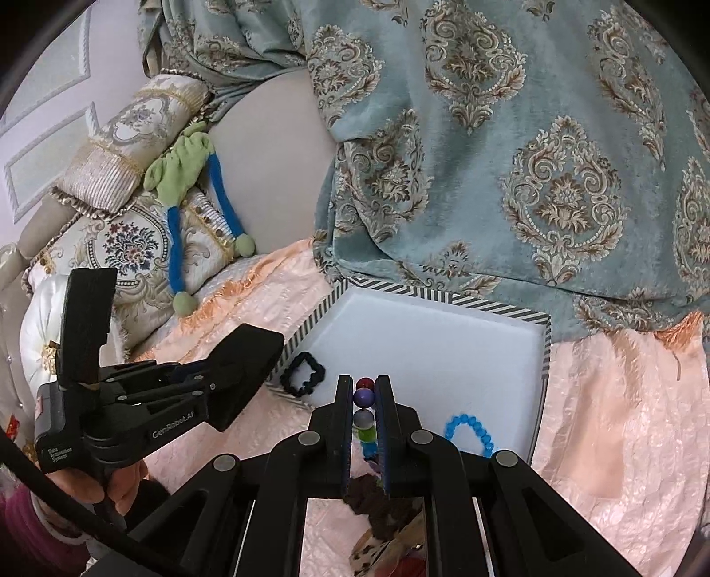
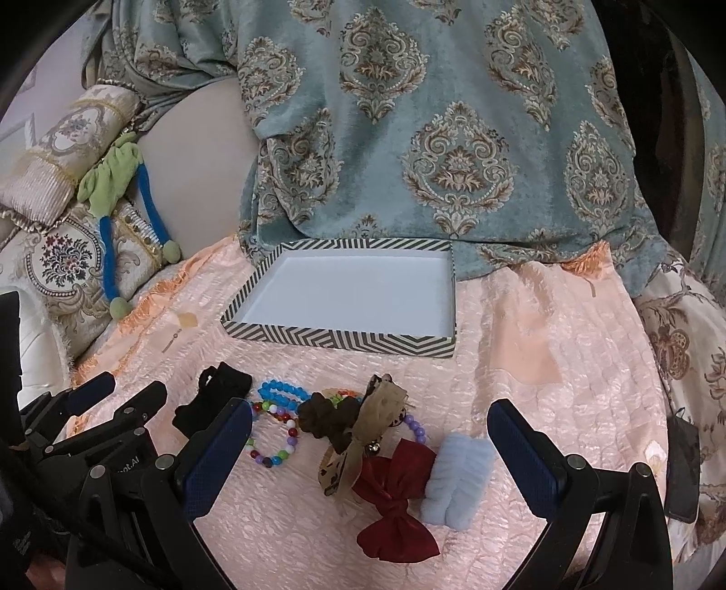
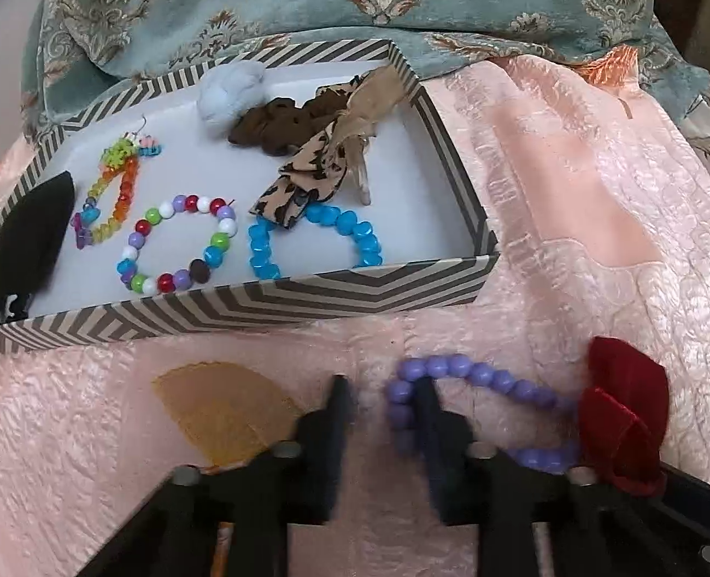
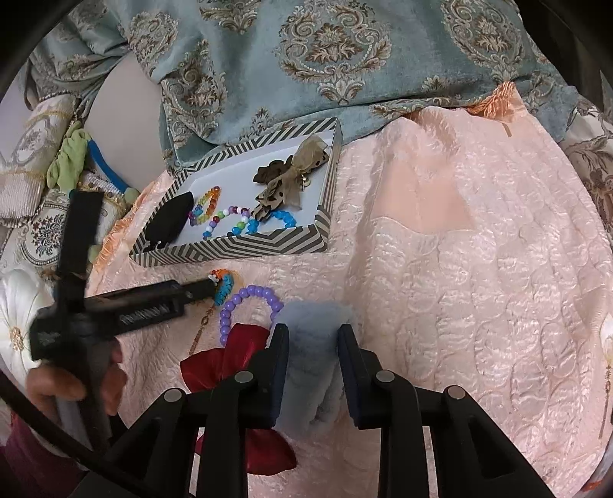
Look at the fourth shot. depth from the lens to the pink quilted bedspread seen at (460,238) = 15.9 cm
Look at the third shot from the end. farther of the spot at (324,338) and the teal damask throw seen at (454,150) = the teal damask throw seen at (454,150)
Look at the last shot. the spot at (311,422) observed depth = 10.4 cm
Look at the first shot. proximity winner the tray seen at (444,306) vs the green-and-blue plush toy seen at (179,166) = the tray
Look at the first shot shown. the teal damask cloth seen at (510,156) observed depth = 31.6 cm
